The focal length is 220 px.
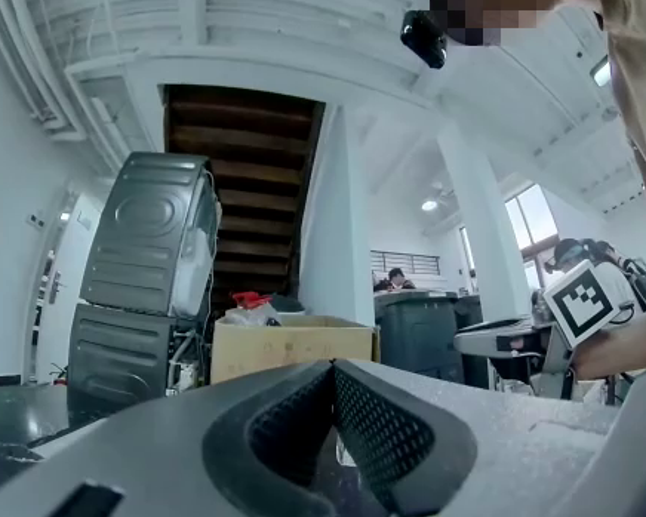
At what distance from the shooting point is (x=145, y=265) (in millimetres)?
872

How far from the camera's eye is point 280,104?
1595mm

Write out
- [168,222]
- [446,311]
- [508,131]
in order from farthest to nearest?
[508,131] > [446,311] > [168,222]

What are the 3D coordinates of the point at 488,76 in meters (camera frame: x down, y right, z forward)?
(-1.474, 1.326, 1.214)

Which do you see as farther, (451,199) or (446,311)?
(451,199)

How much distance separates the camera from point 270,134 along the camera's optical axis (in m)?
1.76

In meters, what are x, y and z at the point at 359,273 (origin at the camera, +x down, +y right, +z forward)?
(0.073, 0.175, 1.068)

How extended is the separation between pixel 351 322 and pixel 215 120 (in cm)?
186.3

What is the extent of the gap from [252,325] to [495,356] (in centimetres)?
82.1

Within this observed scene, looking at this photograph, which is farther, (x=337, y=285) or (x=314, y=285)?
(x=314, y=285)

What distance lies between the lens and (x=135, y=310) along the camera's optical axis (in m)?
0.81

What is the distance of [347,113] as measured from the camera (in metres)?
1.44

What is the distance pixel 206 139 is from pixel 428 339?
2.19 m

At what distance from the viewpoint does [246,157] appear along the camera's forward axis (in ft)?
6.07

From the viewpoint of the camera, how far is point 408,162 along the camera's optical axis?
13.902 feet

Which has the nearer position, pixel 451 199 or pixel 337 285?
pixel 337 285

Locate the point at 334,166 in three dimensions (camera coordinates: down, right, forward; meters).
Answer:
(-0.673, 0.077, 1.557)

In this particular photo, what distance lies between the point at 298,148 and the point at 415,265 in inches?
211.72

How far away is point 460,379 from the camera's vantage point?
1.14m

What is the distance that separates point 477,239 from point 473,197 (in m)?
0.29

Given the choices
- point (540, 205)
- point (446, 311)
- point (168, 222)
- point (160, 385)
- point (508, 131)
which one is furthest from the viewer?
point (540, 205)

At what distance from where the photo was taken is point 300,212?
83.41 inches

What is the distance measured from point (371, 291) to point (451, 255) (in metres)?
6.48
